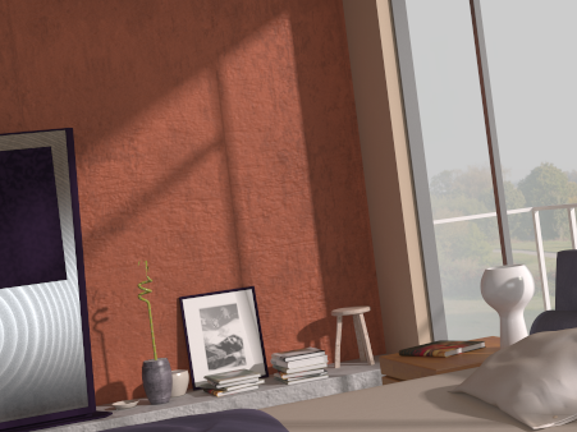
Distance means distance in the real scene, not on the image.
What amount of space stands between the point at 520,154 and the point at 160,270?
57.2ft

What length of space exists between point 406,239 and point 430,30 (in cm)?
1787

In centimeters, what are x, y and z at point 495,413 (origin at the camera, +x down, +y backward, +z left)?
(59, -336, -62)

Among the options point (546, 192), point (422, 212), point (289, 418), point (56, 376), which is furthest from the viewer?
point (546, 192)

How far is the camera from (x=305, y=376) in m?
6.57

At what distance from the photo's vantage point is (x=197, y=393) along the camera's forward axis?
6692mm

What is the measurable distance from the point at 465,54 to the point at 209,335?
17.8 metres

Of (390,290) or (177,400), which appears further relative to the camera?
(390,290)

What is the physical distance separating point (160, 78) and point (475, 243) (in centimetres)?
1757

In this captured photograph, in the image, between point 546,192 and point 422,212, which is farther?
point 546,192

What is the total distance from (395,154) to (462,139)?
1740 centimetres

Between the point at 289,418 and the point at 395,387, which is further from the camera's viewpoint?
the point at 395,387

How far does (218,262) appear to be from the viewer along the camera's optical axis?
6970 millimetres

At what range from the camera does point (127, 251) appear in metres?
6.82

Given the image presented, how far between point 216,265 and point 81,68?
1.42 meters

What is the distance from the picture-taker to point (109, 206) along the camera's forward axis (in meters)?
6.80

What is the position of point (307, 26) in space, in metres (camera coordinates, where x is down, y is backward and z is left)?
(-1.21, -7.17, -0.12)

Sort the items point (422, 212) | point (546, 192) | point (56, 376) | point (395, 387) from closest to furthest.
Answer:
1. point (395, 387)
2. point (56, 376)
3. point (422, 212)
4. point (546, 192)

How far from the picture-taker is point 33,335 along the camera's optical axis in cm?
622

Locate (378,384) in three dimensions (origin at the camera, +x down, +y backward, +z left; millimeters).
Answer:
(973, -6611, -522)

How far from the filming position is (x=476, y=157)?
2367cm

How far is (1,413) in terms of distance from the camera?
6138mm

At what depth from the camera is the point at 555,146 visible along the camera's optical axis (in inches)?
905
